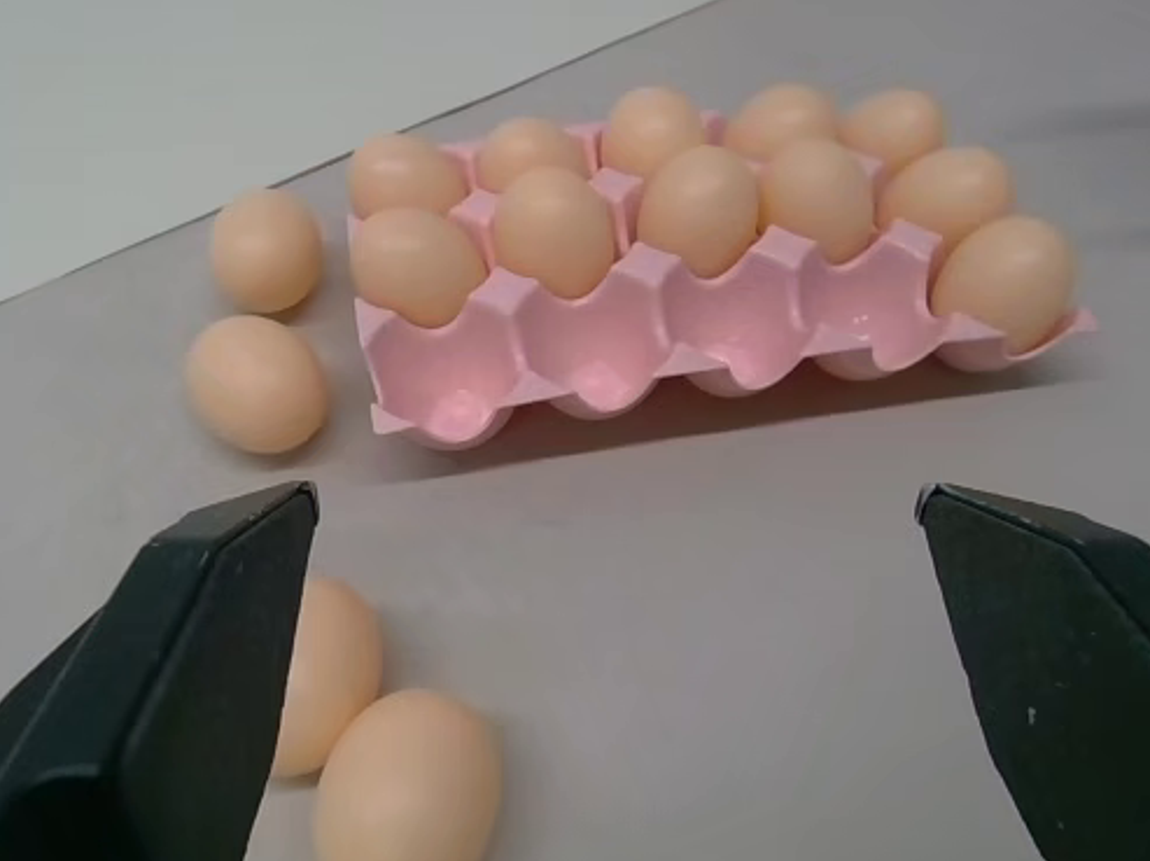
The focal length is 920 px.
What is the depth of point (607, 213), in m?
0.292
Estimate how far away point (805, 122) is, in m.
0.321
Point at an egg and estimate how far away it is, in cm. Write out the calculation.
Location: (409, 785)
Endpoints: (320, 778), (490, 835)
Span in pixels = √((490 − 320)² + (835 − 778)²) = 179 px
Physical span ≈ 3.7 cm
Distance = focal length × physical span / span in pixels = 920 × 3.7 / 179 = 19.0 cm
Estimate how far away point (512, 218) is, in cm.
28.6
